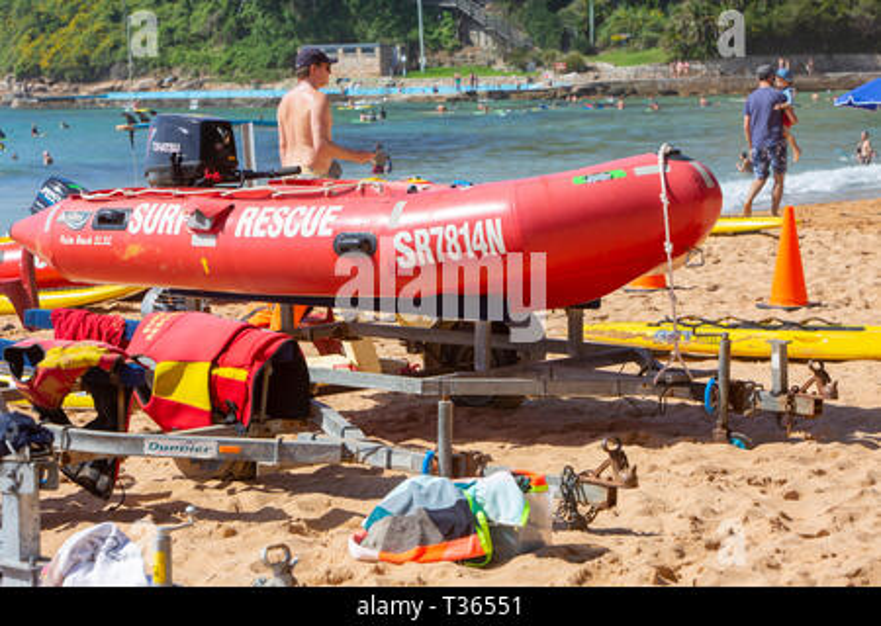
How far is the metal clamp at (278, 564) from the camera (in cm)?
794.1
